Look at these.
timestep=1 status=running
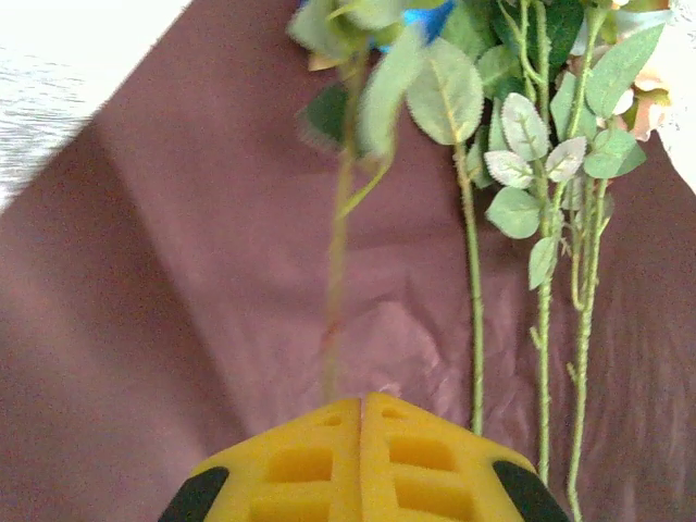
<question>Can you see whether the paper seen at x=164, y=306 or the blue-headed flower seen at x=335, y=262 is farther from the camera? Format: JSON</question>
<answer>{"value": "blue-headed flower"}</answer>
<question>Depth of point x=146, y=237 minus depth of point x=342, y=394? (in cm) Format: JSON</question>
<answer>{"value_cm": -3.9}</answer>
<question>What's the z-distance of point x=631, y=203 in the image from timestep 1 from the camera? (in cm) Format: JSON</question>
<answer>{"value_cm": 32.0}</answer>
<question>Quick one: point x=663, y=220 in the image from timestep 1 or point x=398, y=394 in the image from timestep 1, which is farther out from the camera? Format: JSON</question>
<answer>{"value": "point x=663, y=220 in the image from timestep 1"}</answer>
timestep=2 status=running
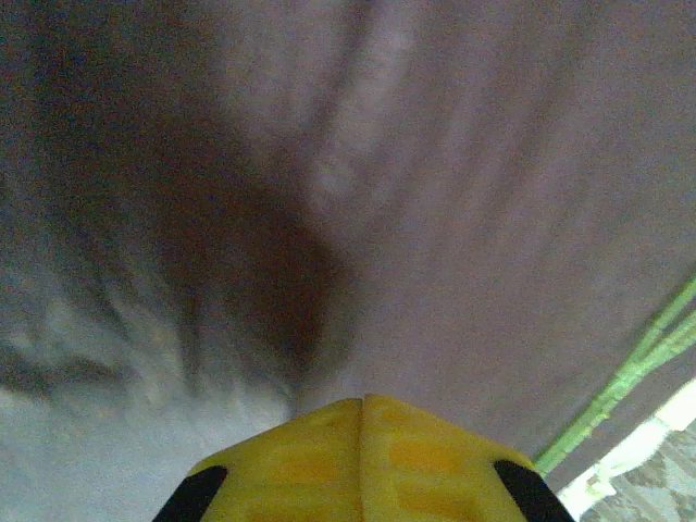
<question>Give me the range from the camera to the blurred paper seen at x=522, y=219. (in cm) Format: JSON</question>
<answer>{"value_cm": 11.2}</answer>
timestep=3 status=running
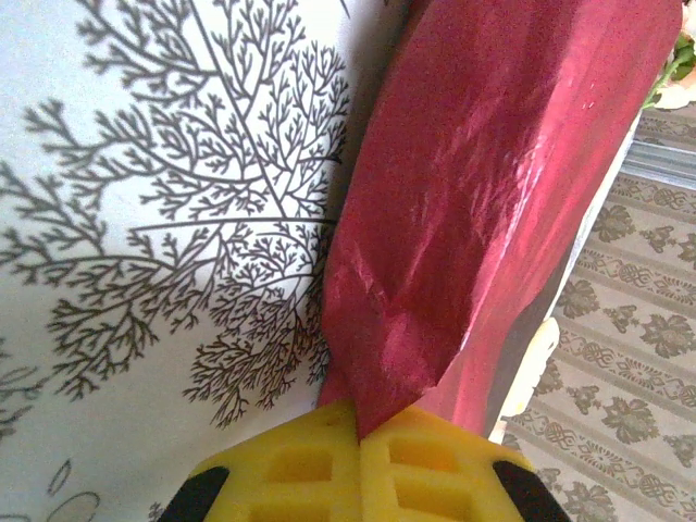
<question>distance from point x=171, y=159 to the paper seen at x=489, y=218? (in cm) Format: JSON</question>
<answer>{"value_cm": 4.6}</answer>
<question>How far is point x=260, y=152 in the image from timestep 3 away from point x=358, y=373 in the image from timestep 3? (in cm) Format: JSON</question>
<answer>{"value_cm": 4.2}</answer>
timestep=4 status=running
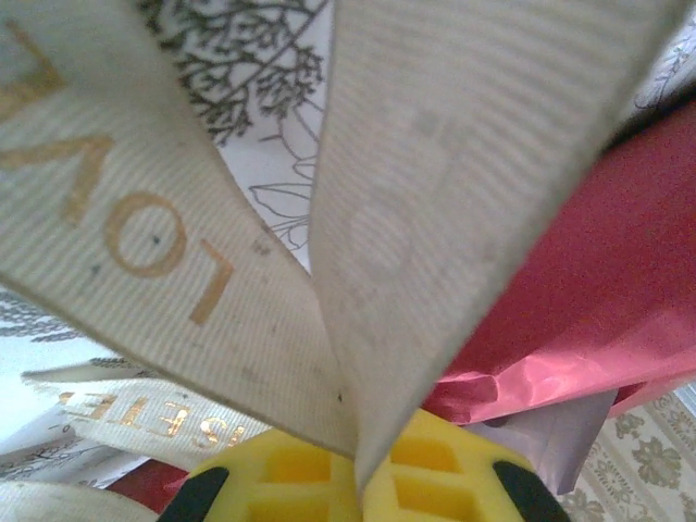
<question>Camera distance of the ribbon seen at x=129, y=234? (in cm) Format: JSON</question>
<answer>{"value_cm": 4.5}</answer>
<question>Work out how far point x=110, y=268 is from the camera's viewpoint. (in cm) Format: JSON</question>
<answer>{"value_cm": 4.4}</answer>
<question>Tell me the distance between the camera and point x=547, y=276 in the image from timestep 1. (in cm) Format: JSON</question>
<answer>{"value_cm": 25.9}</answer>
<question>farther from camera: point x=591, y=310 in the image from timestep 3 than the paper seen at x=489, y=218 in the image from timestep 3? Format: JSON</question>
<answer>{"value": true}</answer>
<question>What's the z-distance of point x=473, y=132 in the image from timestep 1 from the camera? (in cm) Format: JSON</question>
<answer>{"value_cm": 25.2}</answer>
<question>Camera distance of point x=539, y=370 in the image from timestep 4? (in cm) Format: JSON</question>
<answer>{"value_cm": 10.8}</answer>
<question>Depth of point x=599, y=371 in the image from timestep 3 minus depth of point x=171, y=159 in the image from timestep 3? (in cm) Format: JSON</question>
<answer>{"value_cm": 60.3}</answer>
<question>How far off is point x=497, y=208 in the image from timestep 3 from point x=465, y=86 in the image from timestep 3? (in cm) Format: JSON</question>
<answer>{"value_cm": 2.0}</answer>
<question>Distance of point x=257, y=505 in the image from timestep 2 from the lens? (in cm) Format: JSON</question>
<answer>{"value_cm": 5.8}</answer>
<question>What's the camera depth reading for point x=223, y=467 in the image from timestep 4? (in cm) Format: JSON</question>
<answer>{"value_cm": 6.4}</answer>
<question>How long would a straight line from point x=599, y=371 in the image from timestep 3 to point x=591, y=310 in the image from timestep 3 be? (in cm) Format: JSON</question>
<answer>{"value_cm": 9.6}</answer>
